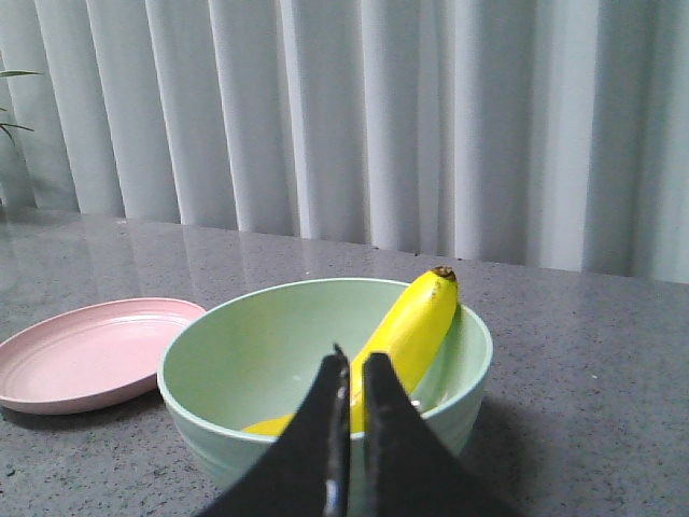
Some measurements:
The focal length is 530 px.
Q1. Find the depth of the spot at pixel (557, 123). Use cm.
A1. 64.4 centimetres

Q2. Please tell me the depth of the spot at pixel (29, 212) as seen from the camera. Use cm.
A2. 123.3 centimetres

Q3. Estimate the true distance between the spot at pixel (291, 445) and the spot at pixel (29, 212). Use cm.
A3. 137.1 centimetres

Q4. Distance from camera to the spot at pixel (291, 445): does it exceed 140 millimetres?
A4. no

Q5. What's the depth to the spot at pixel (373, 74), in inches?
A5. 28.6 inches

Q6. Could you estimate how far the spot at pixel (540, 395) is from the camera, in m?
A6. 0.414 metres

